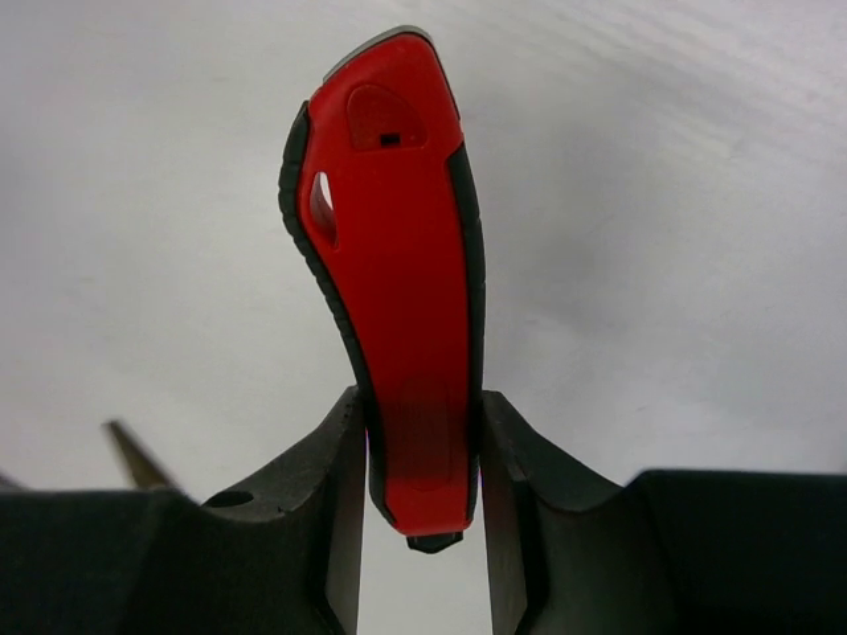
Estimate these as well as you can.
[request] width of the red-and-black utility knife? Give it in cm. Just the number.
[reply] 3.4
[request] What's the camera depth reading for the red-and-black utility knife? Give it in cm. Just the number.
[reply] 10.7
